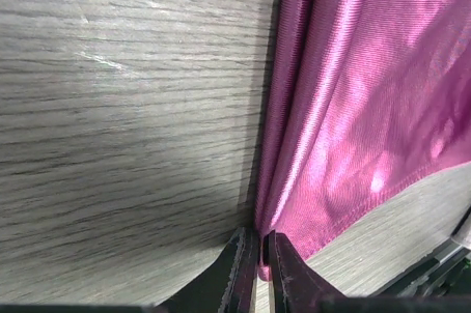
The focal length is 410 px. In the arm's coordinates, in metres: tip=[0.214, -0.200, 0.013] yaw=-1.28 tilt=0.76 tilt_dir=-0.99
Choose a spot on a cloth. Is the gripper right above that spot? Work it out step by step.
Cloth: at (420, 44)
Where the gripper would land: (249, 228)
Gap right in the picture ≈ 0.095 m
Gap up in the picture ≈ 0.048 m
Picture right, in the arm's axes = (cos(yaw), sin(yaw)) = (cos(-1.28), sin(-1.28)) = (0.287, -0.958)
Picture up, in the arm's axes = (-sin(yaw), cos(yaw)) = (0.958, 0.287)
Move = gap right × picture right + gap up × picture up = 0.095 × (0.287, -0.958) + 0.048 × (0.958, 0.287) = (0.073, -0.077) m
Goal = tip + move = (0.214, -0.200) + (0.073, -0.077) = (0.287, -0.277) m
Length of the move = √(0.073² + (-0.077)²) = 0.106 m
Lined up (within 0.02 m)? 0.106 ≥ 0.02, so no
